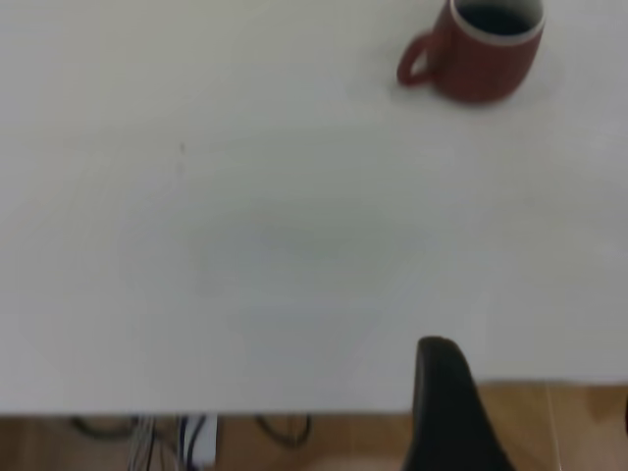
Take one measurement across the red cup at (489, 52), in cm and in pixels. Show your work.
Physical span ≈ 10.7 cm
Opposite edges: (405, 52), (537, 52)
Apparent span = 537 − 405 = 132 px
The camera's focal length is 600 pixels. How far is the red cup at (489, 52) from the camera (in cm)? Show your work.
Depth = focal length × physical span / apparent span = 600 × 10.7 / 132 = 48.6 cm
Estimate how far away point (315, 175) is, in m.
0.518
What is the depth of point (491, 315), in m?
0.471
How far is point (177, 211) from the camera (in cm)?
50.5
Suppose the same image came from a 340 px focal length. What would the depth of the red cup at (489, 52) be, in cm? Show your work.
Depth = focal length × physical span / apparent span = 340 × 10.7 / 132 = 27.6 cm
